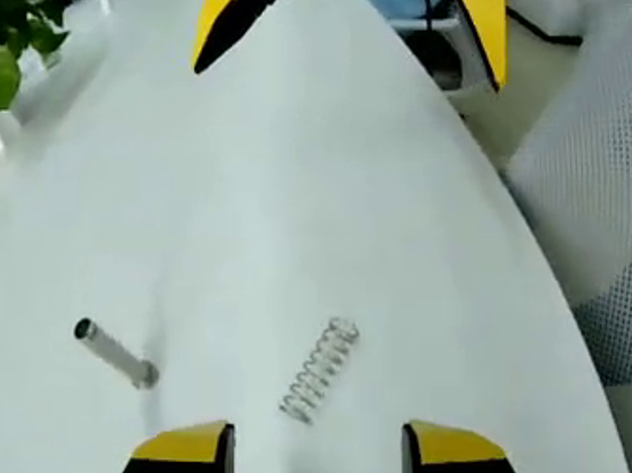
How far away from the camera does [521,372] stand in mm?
167

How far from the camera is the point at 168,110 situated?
0.375 meters

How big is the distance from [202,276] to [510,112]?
1774 mm

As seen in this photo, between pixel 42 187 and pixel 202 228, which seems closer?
pixel 202 228

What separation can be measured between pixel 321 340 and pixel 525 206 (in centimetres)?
16.1

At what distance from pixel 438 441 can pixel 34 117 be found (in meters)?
0.631

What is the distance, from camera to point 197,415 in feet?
0.580

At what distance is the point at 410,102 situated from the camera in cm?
31.9

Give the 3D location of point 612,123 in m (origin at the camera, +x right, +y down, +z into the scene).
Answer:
(0.163, -0.065, 0.170)

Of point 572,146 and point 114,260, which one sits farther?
point 114,260

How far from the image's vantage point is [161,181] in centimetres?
29.8

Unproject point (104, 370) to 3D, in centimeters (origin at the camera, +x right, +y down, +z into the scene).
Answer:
(-12.2, 7.6, 19.8)

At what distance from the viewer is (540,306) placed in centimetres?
18.7

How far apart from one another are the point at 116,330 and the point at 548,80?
2254 millimetres

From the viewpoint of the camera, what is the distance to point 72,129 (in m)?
0.403

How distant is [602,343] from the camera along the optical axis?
0.604ft

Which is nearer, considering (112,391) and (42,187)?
(112,391)

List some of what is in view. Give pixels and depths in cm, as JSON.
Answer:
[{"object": "spring", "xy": [321, 368], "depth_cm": 18.5}, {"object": "bare pin", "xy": [117, 353], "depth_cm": 16.6}]
